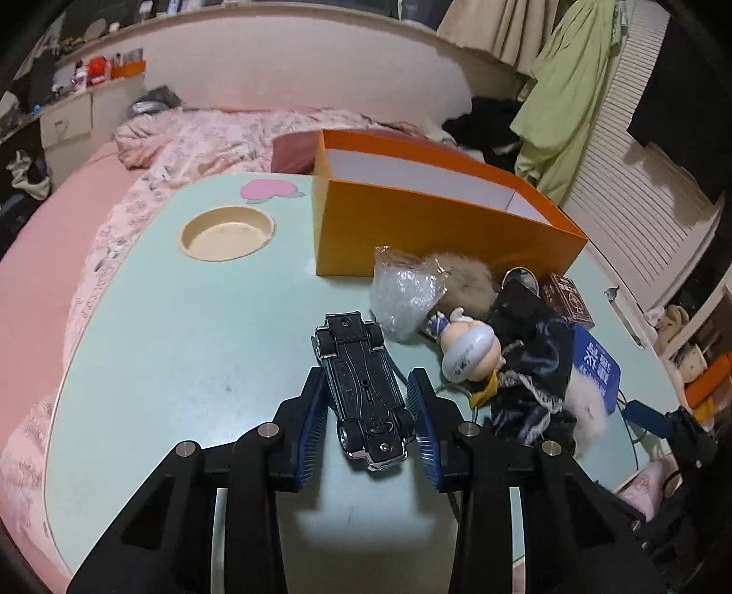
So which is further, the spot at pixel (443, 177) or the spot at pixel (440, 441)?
spot at pixel (443, 177)
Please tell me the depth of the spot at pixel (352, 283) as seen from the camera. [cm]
18.8
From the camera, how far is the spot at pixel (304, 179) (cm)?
29.1
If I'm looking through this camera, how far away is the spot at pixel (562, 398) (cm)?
10.5
